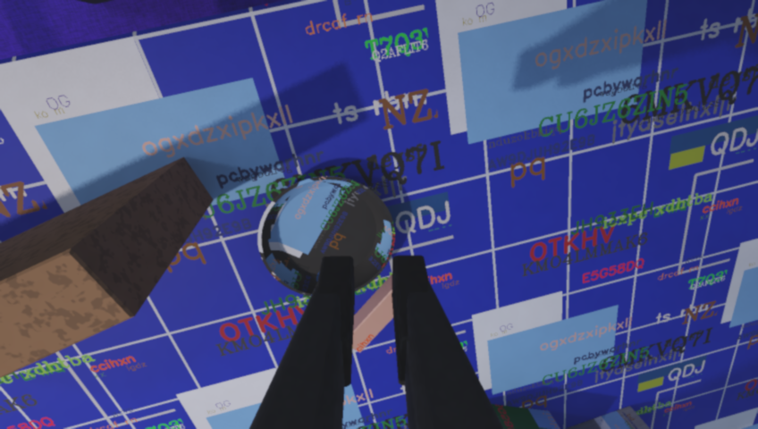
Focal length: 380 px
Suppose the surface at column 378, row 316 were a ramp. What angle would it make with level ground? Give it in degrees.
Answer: 0°
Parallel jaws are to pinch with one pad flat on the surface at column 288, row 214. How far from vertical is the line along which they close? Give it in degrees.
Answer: 0°
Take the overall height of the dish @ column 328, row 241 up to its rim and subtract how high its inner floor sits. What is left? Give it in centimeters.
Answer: 1 centimetre
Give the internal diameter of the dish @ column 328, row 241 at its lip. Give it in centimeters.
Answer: 8 centimetres
